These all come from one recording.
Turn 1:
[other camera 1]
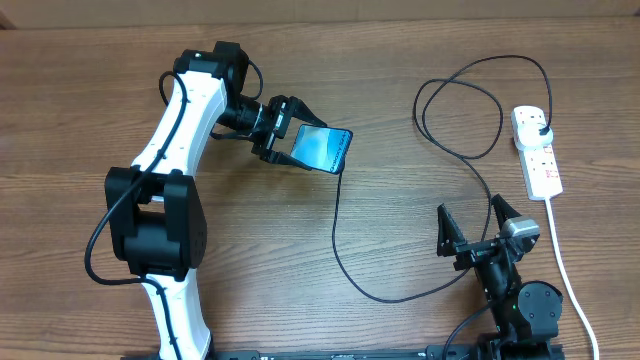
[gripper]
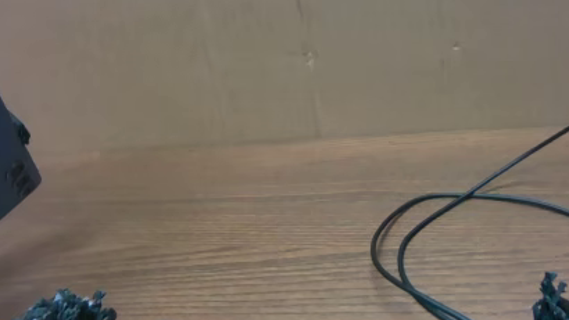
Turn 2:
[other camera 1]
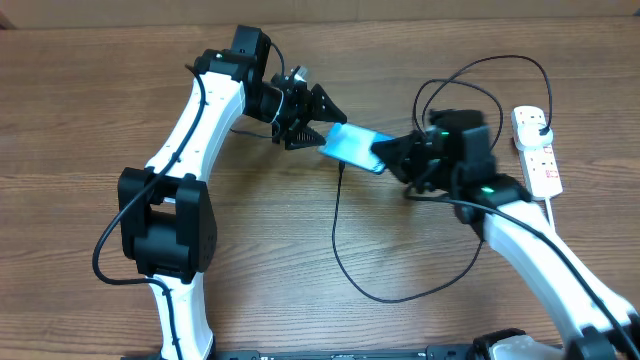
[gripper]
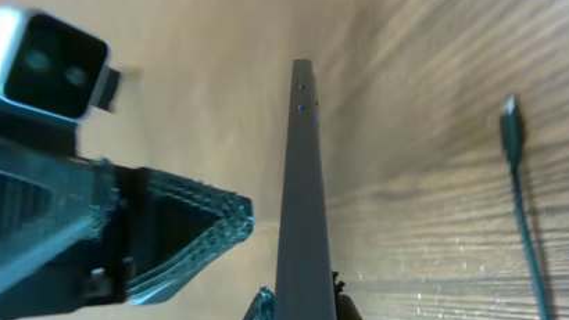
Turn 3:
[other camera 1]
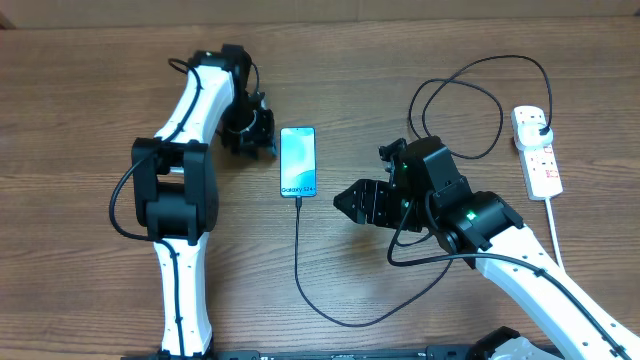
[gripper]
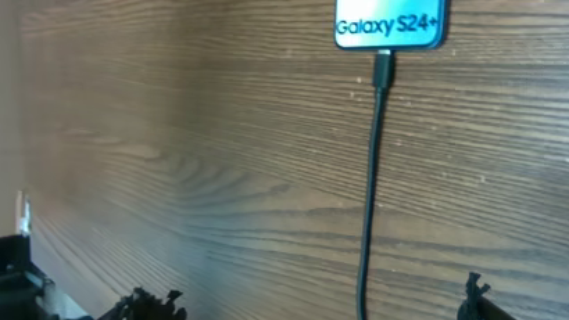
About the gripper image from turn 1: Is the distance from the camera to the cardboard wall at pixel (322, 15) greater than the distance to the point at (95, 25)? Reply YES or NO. NO
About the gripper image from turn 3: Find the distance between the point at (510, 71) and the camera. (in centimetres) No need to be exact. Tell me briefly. About 22 cm.
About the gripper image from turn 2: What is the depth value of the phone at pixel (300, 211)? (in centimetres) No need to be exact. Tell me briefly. Roughly 10 cm from the viewpoint.
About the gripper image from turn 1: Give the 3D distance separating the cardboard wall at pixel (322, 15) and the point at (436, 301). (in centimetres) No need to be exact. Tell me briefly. I'd say 40 cm.
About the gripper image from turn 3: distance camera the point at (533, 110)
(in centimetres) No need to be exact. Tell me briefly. Estimated at 21 cm.
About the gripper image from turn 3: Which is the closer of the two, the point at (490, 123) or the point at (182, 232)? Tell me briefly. That's the point at (490, 123).
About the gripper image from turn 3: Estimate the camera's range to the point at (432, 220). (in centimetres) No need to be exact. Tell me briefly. Somewhere near 26 cm.
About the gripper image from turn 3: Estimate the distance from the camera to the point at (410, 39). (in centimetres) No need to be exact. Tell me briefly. About 25 cm from the camera.
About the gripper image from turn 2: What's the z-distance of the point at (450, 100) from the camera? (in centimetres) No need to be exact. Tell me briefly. Looks like 26 cm.
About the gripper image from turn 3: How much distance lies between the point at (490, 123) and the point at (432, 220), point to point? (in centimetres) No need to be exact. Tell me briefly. 7 cm or so.
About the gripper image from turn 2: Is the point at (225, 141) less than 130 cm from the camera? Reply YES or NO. YES
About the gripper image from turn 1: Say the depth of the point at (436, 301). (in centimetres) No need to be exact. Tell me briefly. Somewhere near 33 cm.
